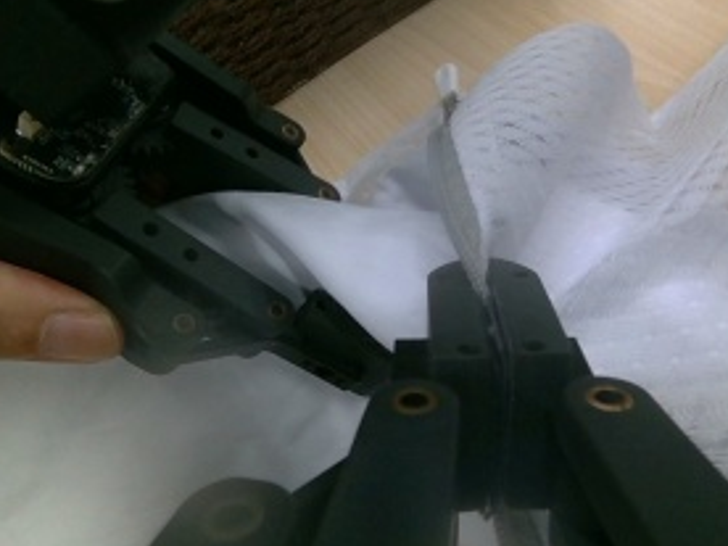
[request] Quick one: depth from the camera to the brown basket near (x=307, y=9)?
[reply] It's 30.8 centimeters away.
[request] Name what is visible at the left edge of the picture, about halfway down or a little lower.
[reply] A person's finger or thumb
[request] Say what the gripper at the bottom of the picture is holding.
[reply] The grey edging of white mesh fabric
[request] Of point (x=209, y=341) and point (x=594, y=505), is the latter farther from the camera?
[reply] No.
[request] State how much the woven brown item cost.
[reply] Can't tell from the photo
